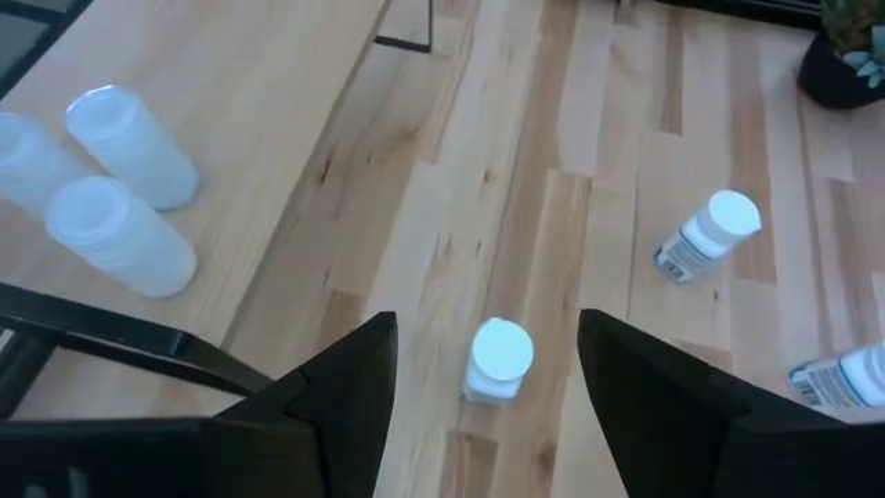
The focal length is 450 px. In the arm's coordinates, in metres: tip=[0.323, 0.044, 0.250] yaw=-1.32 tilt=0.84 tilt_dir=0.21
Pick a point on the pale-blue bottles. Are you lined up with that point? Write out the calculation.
Pale-blue bottles: at (116, 187)
Where the gripper would land if lowered straight down: (444, 442)
Error right in the image: about -0.145 m
Error up in the image: about 0.075 m
Image right, in the arm's axes = (cos(yaw), sin(yaw)) = (cos(-1.32), sin(-1.32)) = (0.248, -0.969)
Image up, in the arm's axes = (-sin(yaw), cos(yaw)) = (0.969, 0.248)
Move = error right * image right + error up * image up = -0.145 * (0.248, -0.969) + 0.075 * (0.969, 0.248) = (0.037, 0.159) m
Goal = tip + move = (0.323, 0.044) + (0.037, 0.159) = (0.360, 0.203) m
Length of the move = sqrt(0.037^2 + 0.159^2) = 0.163 m
Lined up (within 0.02 m)? 0.163 >= 0.02, so no
